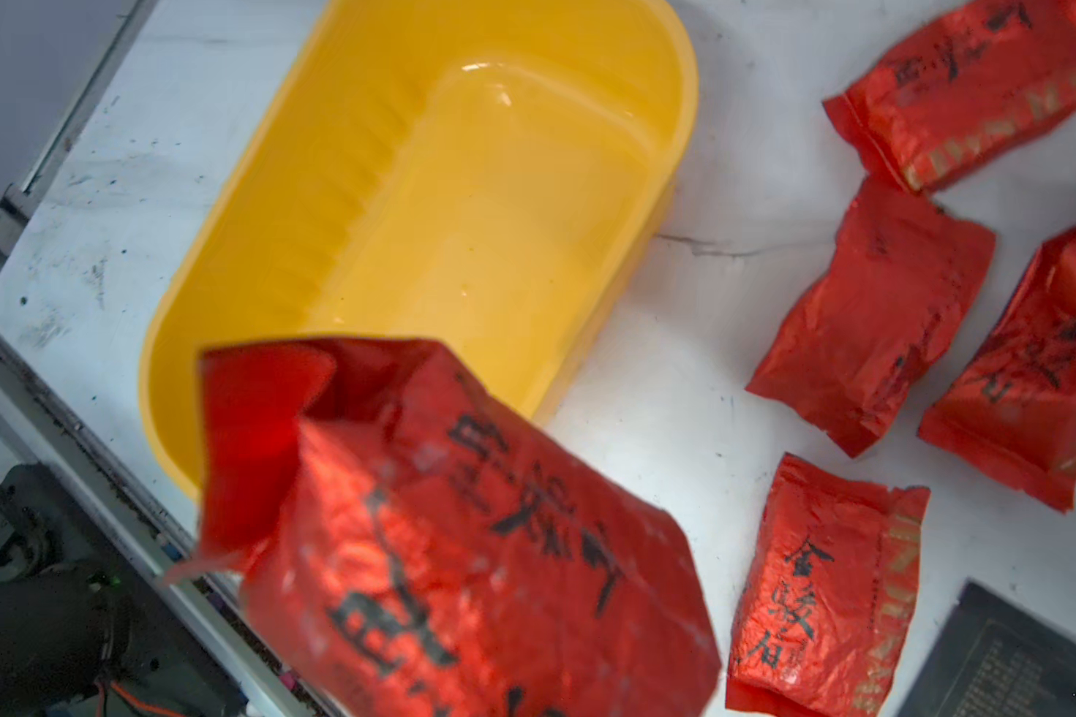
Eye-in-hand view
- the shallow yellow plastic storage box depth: 10.1 inches
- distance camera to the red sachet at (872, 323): 7.2 inches
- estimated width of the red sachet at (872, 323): 2.1 inches
